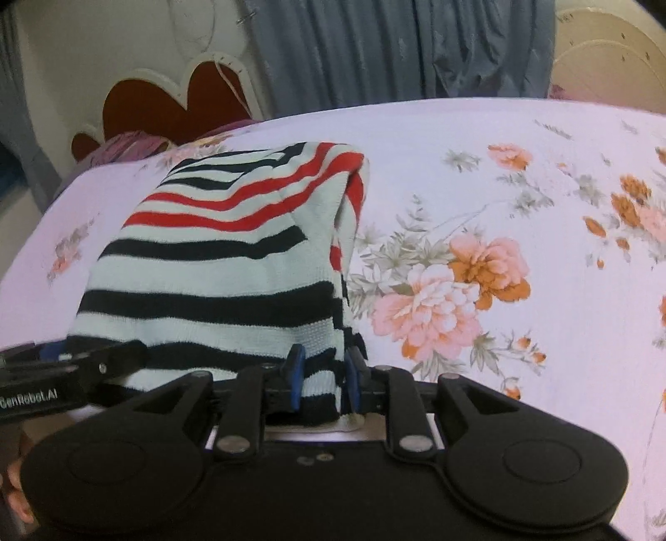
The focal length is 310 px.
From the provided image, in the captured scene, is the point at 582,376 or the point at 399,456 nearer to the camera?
the point at 399,456

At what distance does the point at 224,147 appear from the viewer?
0.425 m

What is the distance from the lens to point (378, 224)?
223 mm

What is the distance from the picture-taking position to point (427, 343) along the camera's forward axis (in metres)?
0.156

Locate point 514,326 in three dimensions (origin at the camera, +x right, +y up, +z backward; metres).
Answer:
(0.103, -0.023, -0.148)

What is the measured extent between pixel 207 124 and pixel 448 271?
1.625 metres

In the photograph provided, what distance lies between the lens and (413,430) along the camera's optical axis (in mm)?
62

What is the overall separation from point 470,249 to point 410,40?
1.359m

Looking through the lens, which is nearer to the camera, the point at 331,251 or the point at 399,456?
the point at 399,456

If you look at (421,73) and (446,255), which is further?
(421,73)

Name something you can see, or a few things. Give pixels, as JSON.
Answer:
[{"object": "garment", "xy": [217, 266]}]

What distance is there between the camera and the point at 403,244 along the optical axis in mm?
206

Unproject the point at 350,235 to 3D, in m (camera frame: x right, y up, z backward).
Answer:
(0.017, 0.035, -0.217)

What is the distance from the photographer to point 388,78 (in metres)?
1.165

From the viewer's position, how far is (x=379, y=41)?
1039 mm

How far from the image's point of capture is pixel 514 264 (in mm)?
174

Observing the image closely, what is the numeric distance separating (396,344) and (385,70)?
141.3cm

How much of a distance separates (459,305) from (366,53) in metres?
1.386
